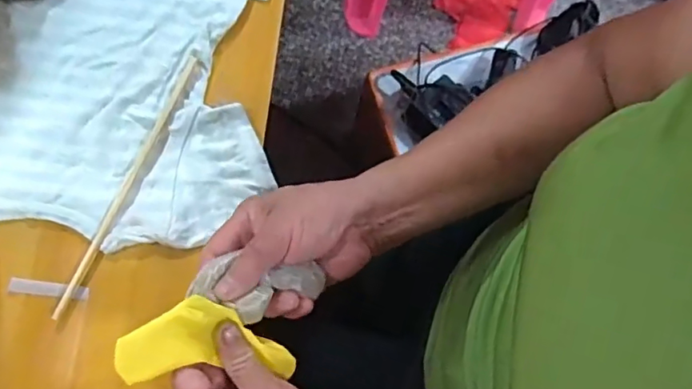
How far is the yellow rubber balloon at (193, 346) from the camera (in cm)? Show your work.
Edges: (113, 364), (294, 357)
Actual size ~ 11.2 cm
Apparent size = sqrt((294 - 113)**2 + (364 - 357)**2) = 181 px
Focal length ~ 540 px
Depth = focal length * actual size / apparent size = 540 * 11.2 / 181 = 33.4 cm
